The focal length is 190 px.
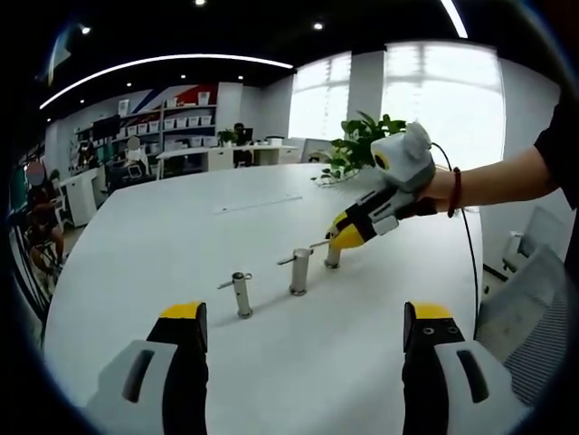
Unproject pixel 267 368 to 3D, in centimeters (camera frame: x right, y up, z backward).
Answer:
(-3.3, -14.4, -14.5)

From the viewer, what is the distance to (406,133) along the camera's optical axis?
185 mm

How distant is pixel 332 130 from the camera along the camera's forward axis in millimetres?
3244

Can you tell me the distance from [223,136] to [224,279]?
3444mm

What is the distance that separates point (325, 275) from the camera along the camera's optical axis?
288 millimetres

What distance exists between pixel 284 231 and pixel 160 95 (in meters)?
5.808

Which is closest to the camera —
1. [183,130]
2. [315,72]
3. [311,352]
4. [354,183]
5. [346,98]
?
[311,352]

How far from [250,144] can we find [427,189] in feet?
12.559

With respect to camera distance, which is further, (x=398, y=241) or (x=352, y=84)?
(x=352, y=84)

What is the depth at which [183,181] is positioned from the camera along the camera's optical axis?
0.753 meters

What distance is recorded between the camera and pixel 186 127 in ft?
12.752

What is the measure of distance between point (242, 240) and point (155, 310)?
0.212 m

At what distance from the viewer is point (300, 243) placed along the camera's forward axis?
369mm

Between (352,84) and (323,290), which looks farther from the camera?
(352,84)

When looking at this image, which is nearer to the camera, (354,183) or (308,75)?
(354,183)

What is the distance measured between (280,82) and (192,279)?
540.0cm

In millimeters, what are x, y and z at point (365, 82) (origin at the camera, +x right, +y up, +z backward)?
(1008, 2153, -2308)

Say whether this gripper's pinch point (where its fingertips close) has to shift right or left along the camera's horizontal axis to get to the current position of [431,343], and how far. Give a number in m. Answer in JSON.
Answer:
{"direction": "right", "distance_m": 0.052}

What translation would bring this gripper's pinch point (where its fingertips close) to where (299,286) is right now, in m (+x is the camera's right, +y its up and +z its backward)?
(-0.006, -0.028, -0.125)

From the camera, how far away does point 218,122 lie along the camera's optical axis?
439.4 cm

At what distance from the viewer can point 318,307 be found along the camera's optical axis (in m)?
0.227

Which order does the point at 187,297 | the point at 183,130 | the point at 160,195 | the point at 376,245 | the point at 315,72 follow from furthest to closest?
the point at 183,130, the point at 315,72, the point at 160,195, the point at 376,245, the point at 187,297

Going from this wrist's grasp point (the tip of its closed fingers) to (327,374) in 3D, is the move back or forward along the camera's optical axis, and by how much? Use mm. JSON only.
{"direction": "forward", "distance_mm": 26}

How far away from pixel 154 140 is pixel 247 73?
3.177 meters

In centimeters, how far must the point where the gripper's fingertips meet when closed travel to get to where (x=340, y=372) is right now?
10.3

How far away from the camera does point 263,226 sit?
0.421 m

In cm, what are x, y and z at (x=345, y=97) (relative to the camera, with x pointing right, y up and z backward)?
(77.2, 217.7, -282.4)
